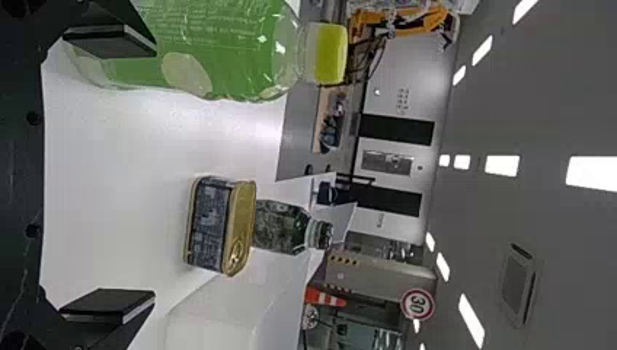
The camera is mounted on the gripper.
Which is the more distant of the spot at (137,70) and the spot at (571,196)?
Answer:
The spot at (571,196)
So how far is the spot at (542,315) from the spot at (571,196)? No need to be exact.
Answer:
Approximately 1.2 m
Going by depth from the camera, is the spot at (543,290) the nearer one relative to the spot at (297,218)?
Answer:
No
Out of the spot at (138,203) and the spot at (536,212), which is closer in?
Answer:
The spot at (138,203)
